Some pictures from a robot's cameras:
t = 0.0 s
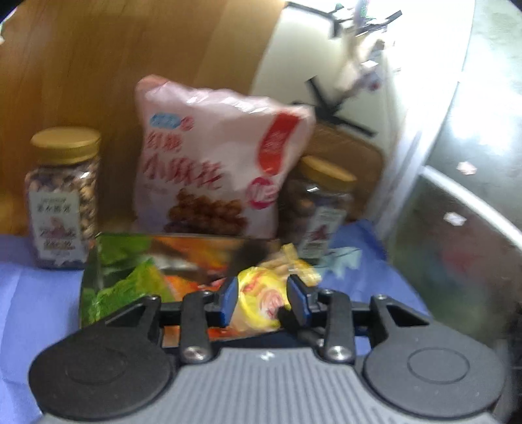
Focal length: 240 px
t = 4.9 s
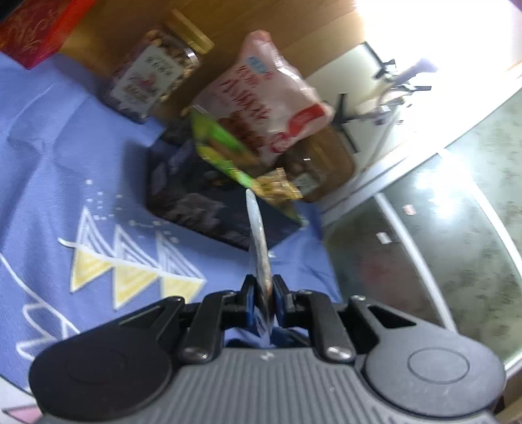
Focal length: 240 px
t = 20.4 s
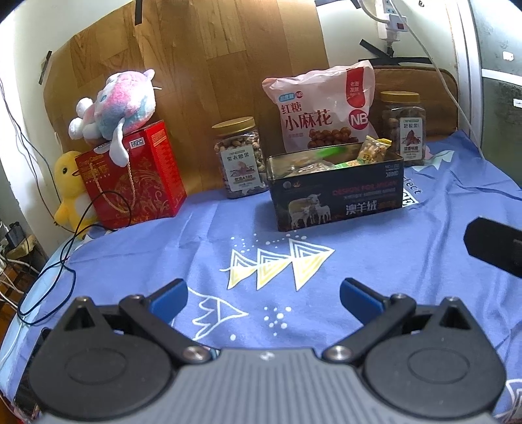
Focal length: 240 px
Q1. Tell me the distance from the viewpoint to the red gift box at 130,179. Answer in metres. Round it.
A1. 0.42 meters.

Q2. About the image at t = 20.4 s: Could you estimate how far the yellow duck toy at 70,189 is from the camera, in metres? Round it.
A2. 0.43 meters.

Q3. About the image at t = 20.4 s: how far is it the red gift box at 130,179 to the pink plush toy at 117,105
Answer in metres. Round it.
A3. 0.15 meters.

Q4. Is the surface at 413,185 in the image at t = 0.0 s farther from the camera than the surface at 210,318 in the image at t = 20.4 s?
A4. Yes.

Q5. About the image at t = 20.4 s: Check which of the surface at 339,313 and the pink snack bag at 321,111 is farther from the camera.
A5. The pink snack bag at 321,111.

